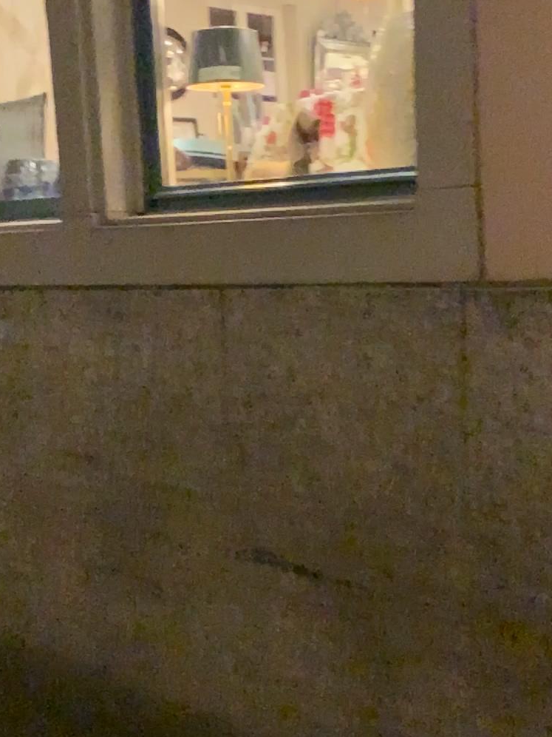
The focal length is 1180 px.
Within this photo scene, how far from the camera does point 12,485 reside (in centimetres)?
312

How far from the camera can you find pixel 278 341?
245 cm

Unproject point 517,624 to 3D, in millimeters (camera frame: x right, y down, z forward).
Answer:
(436, 462, 2105)

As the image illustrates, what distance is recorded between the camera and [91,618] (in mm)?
2947

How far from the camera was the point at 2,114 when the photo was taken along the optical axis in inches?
140

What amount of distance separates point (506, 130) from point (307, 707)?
4.14ft

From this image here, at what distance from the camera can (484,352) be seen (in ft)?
6.94

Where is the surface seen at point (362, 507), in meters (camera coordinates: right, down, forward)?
(0.17, 0.28, 2.33)

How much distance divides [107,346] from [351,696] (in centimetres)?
100

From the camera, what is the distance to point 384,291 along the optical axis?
89.1 inches

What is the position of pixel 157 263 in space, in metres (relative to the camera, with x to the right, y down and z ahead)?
(-0.26, -0.23, 2.67)

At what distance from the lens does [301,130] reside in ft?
8.69

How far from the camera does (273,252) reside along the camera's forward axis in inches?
96.1

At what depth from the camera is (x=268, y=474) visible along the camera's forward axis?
2.49 m
